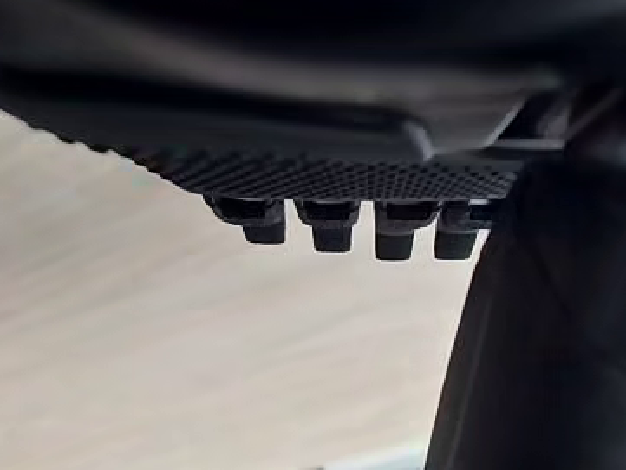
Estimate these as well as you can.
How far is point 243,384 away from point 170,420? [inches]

4.5 inches

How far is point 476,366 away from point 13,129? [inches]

17.6 inches

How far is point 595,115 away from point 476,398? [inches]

1.3 inches

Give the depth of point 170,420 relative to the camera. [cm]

62.7 centimetres

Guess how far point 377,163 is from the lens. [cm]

6.8 centimetres

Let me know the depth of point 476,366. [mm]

60 millimetres

